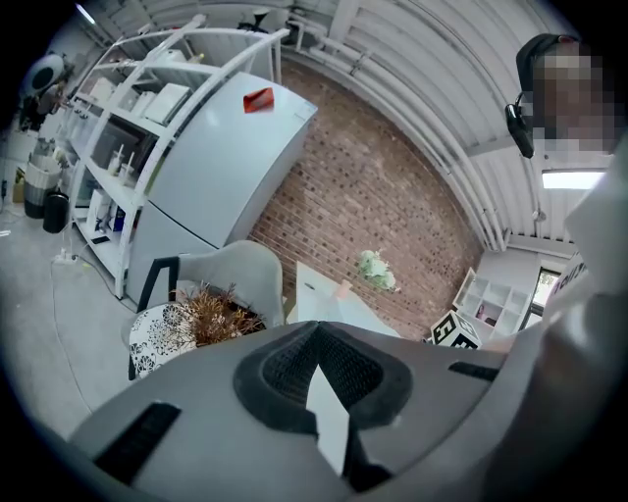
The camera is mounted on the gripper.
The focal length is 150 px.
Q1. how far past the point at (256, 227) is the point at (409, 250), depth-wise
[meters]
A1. 0.33

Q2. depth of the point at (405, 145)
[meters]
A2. 1.34

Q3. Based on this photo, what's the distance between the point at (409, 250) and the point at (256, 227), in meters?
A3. 1.62

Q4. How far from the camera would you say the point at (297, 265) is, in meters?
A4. 1.04

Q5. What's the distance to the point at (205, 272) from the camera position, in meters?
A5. 0.57

